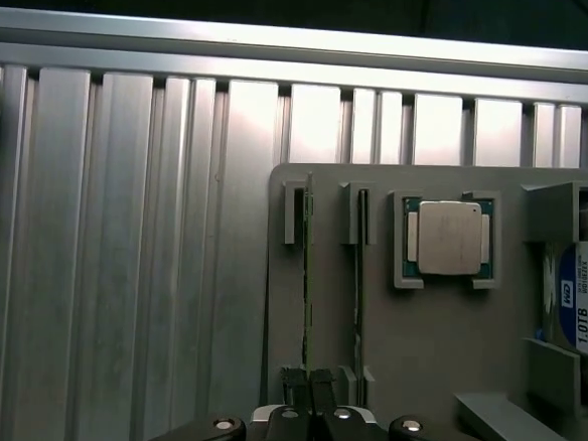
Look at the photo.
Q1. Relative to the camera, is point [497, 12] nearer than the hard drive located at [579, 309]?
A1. no

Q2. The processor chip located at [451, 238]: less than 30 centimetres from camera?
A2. yes

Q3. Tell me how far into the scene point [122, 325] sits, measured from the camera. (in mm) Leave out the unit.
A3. 241

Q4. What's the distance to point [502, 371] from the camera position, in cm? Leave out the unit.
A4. 24.3

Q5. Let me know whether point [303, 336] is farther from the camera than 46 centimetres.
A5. no

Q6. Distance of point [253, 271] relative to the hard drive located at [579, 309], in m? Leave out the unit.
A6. 0.183

